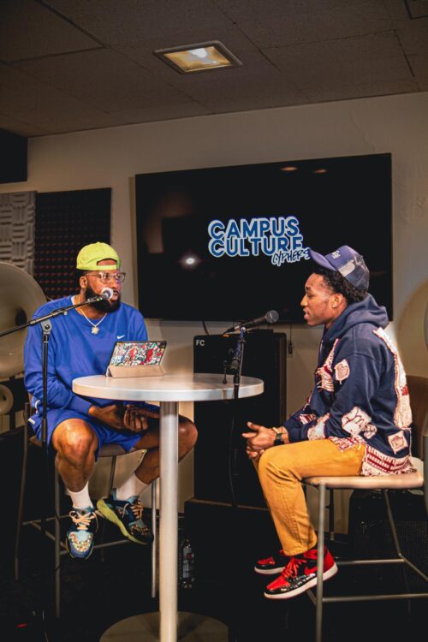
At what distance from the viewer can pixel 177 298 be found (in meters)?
4.51

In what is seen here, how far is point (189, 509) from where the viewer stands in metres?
3.90

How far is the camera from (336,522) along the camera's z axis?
4.11 meters

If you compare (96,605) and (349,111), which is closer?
(96,605)

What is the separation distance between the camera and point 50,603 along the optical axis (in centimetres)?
306

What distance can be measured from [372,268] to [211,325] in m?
1.15

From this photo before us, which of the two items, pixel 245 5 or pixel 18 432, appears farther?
pixel 18 432

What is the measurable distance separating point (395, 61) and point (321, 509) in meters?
2.32

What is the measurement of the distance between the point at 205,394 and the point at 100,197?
2.87 metres

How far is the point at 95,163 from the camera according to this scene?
16.0ft

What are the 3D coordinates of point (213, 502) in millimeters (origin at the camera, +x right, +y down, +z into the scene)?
(-2, 1059, 3906)

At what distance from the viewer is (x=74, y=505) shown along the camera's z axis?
2.89 meters

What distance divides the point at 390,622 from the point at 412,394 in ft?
3.23

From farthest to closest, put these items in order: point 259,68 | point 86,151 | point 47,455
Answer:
point 86,151, point 259,68, point 47,455

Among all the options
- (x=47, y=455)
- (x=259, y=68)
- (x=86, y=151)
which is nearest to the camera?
(x=47, y=455)

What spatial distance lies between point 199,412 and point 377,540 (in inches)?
50.3

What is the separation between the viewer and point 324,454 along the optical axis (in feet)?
8.47

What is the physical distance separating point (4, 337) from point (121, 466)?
1.22 m

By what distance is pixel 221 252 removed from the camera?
14.3 feet

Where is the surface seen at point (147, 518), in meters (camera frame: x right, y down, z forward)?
(-0.43, 1.29, 4.39)

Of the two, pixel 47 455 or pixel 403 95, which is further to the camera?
pixel 403 95

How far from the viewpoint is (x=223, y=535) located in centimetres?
372

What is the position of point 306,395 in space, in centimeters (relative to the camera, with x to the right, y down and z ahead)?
(58, 47, 420)
